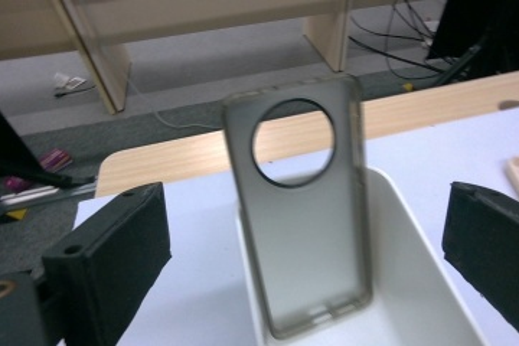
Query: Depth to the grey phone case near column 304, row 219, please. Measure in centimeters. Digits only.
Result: 19.5
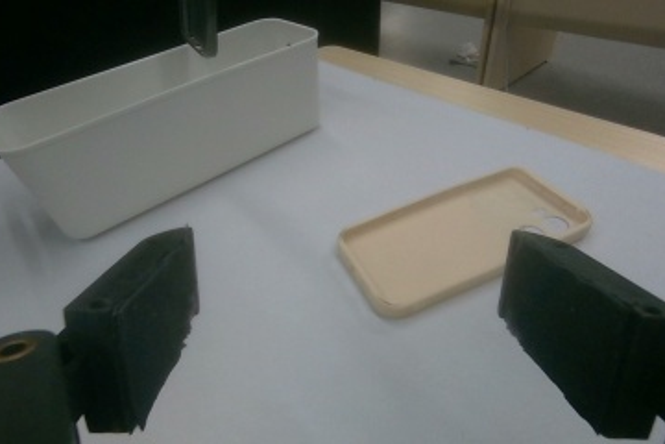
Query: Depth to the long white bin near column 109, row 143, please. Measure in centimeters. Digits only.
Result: 29.9
